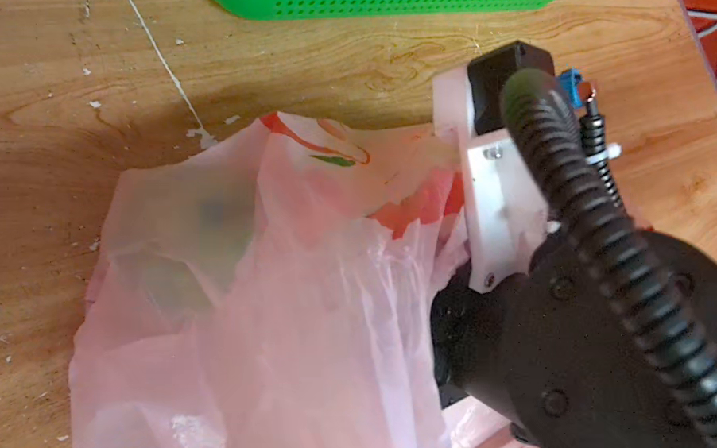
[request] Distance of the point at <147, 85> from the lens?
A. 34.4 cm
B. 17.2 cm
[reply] A
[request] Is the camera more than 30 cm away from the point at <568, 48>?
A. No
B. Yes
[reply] B
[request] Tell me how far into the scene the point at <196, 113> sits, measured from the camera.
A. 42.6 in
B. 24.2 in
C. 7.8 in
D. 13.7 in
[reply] D
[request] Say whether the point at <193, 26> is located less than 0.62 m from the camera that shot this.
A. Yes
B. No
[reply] A
